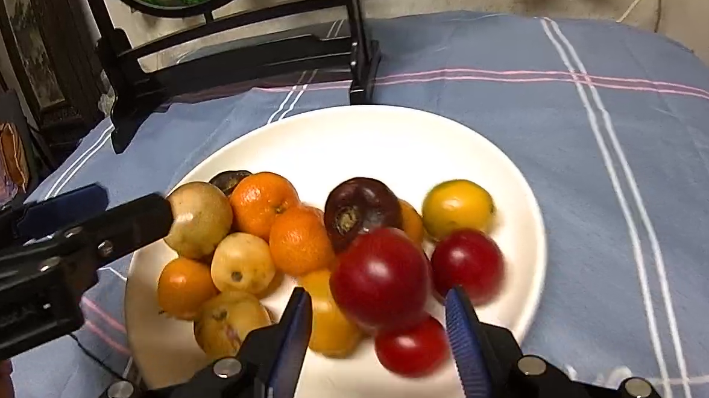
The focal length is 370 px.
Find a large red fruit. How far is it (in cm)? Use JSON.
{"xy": [379, 278], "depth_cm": 13.5}
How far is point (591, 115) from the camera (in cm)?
27.1
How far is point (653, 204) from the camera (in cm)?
19.9
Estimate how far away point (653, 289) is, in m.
0.163
